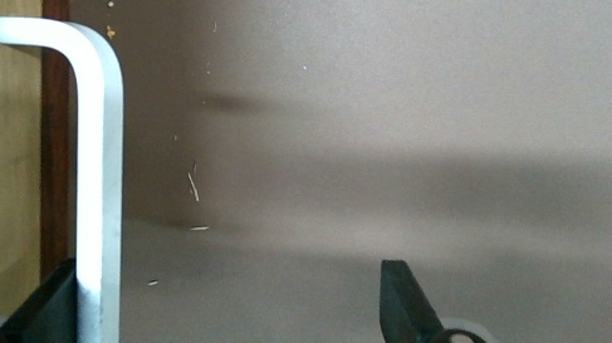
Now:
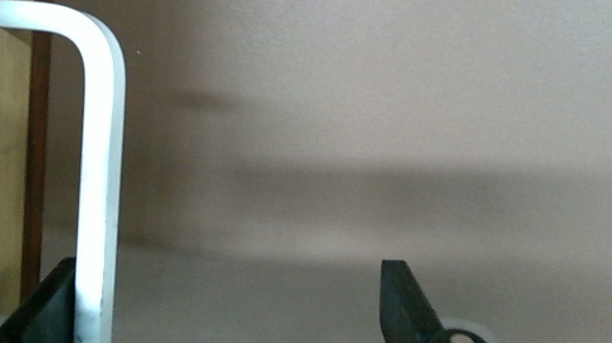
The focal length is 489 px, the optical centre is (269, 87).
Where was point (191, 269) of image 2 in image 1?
[356, 284]
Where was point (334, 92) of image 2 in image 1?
[514, 103]
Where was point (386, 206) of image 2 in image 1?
[573, 226]
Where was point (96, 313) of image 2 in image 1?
moved
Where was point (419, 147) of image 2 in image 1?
out of view
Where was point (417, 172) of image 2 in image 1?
[611, 190]
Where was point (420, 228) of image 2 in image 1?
out of view
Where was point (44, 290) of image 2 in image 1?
on the gripper
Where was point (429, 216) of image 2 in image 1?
out of view
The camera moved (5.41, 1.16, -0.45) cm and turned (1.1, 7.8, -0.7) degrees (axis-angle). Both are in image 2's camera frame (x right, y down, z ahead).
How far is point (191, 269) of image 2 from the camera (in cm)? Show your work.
Match in image 1: (356, 284)
Lens distortion: small
With the camera's turn undone = (356, 284) rotated by (-1.1, -7.8, 0.7) degrees = (287, 293)
Shift in x = 287 - 191 = 96 px
Pixels from centre = 287 - 269 = 18 px
Depth = (focal length × move right - pixels from centre × move ahead) / shift = (489 × 5.41 - 18 × (-0.45)) / 96 = (2645.49 - (-8.1)) / 96 = 2653.59 / 96 = 27.6 cm
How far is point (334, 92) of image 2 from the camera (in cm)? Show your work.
Match in image 1: (514, 103)
Lens distortion: small
With the camera's turn undone = (514, 103) rotated by (-1.1, -7.8, 0.7) degrees = (435, 114)
Shift in x = 435 - 334 = 101 px
Pixels from centre = 435 - 269 = 166 px
Depth = (focal length × move right - pixels from centre × move ahead) / shift = (489 × 5.41 - 166 × (-0.45)) / 101 = (2645.49 - (-74.7)) / 101 = 2720.19 / 101 = 26.9 cm
